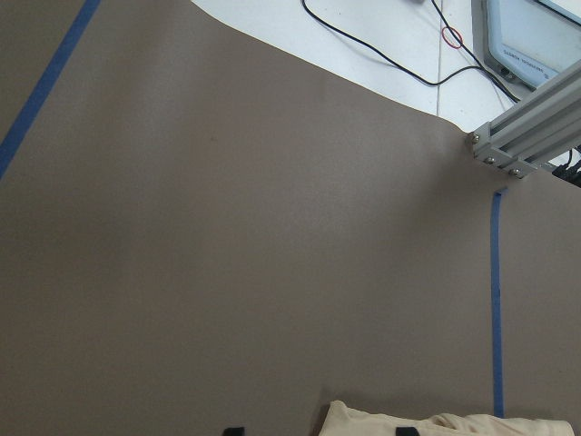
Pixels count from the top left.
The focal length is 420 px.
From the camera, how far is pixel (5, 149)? Approximately 26.9 cm.
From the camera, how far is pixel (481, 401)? Approximately 33.5 cm.
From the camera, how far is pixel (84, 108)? Approximately 29.8 cm.
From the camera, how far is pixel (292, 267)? Approximately 31.5 cm.
